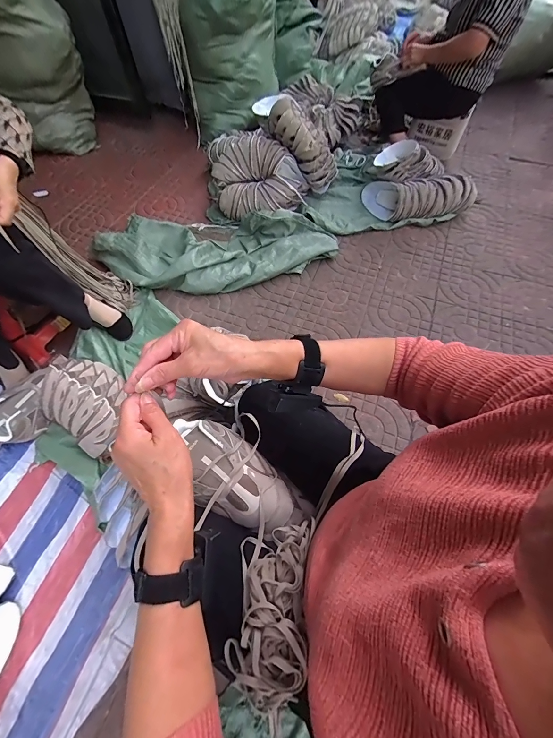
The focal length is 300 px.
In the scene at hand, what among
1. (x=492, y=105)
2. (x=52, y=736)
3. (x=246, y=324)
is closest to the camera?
(x=52, y=736)

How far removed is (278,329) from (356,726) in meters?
1.030

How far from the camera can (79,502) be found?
2.739 ft

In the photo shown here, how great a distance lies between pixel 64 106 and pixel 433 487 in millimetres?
2196

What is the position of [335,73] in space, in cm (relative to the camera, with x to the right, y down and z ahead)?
(37.6, -187.2, 193.6)

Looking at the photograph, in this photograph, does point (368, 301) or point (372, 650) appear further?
point (368, 301)

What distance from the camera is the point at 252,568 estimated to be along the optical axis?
1.462 ft

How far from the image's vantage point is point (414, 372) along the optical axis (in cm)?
35.8

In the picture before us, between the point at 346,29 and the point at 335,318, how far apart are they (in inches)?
71.12

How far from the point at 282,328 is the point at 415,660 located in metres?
1.029

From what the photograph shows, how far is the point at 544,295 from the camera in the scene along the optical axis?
117.1cm

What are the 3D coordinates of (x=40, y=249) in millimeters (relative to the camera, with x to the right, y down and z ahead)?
(-638, -323, 825)

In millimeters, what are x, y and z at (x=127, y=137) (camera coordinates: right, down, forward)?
(-860, -1330, 1754)

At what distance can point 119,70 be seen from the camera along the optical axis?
4.881 feet

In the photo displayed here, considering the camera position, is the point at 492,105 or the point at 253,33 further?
the point at 492,105

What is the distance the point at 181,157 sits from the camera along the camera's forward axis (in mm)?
1683

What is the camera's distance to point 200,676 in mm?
260

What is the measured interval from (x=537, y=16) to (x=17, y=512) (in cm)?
271.7

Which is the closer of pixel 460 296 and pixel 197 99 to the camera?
pixel 460 296

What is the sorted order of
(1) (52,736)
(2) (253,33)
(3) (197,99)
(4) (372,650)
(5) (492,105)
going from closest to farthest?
1. (4) (372,650)
2. (1) (52,736)
3. (2) (253,33)
4. (3) (197,99)
5. (5) (492,105)

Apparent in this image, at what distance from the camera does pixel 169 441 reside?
1.000 ft

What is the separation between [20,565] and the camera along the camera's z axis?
75.2 centimetres

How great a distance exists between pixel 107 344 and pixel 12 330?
0.255 m
